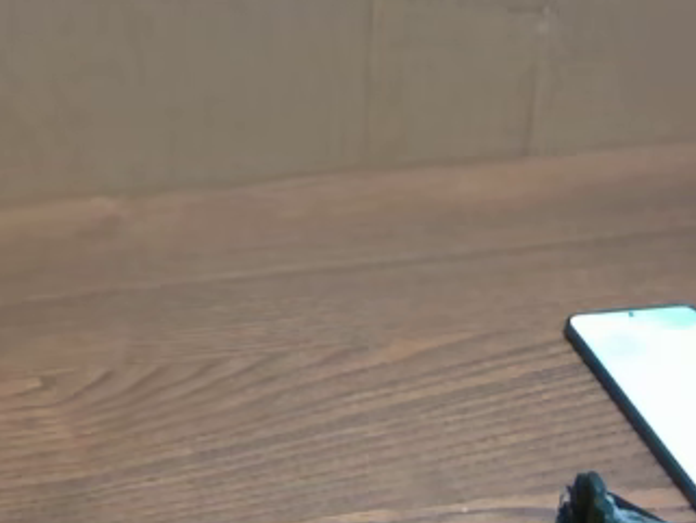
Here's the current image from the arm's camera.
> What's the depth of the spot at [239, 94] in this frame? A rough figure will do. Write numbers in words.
twenty-three inches
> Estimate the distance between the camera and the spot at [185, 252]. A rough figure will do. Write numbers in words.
twenty inches
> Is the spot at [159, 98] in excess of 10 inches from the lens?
yep
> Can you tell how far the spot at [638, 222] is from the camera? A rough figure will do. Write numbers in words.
twenty-two inches
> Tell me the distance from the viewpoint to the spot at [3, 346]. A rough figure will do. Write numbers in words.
sixteen inches
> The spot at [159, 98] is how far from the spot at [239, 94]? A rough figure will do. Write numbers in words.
three inches
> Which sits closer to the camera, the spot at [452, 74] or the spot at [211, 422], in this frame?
the spot at [211, 422]
